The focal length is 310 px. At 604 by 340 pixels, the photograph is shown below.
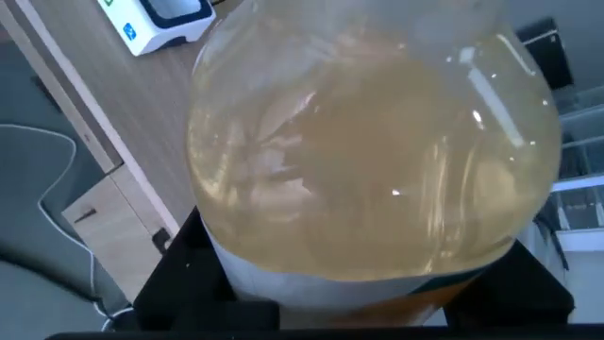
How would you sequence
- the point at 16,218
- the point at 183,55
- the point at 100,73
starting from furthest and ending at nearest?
the point at 16,218 → the point at 183,55 → the point at 100,73

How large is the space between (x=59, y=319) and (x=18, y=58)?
741mm

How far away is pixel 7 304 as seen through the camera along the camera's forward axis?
793 mm

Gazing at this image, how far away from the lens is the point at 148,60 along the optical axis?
0.417 meters

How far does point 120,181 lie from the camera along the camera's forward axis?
1.545 ft

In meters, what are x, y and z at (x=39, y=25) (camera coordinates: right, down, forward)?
(-0.301, -0.162, 0.348)

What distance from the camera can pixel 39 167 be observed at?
0.831 m

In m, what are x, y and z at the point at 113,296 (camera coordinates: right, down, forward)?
(-0.593, 0.401, 0.955)

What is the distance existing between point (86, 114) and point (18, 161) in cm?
56.9

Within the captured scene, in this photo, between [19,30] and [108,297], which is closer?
[19,30]

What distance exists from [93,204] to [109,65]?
35.3 centimetres

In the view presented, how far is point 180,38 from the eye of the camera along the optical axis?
0.428 metres

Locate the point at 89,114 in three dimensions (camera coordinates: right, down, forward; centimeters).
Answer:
(-31.4, -7.8, 44.8)

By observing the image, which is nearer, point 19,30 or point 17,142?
point 19,30

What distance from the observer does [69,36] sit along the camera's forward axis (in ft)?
1.165

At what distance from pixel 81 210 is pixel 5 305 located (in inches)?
15.56

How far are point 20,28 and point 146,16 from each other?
19.4cm

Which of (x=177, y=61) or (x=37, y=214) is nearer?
(x=177, y=61)

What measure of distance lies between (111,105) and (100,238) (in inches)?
18.74

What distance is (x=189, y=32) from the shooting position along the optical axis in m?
0.422

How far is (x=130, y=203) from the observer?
48.9cm

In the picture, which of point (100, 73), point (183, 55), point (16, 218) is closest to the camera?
point (100, 73)

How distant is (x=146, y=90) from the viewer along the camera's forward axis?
16.06 inches
